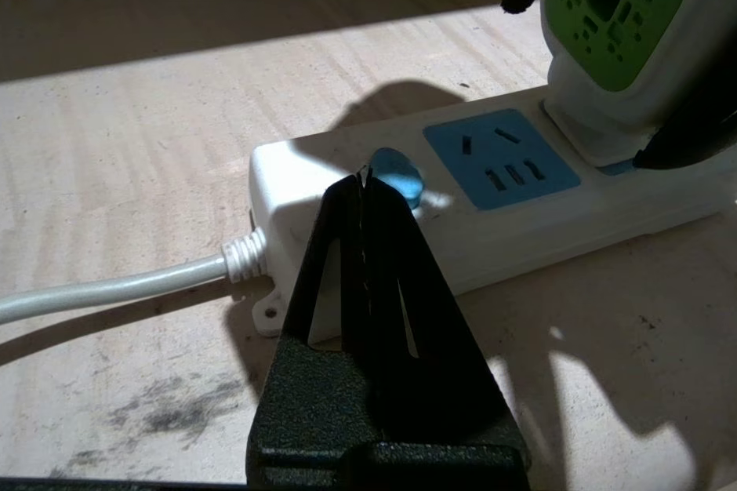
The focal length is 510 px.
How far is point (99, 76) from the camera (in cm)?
19.1
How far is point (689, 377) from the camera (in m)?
0.135
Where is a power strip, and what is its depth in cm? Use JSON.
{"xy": [519, 209], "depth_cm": 12.4}
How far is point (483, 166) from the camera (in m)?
0.130
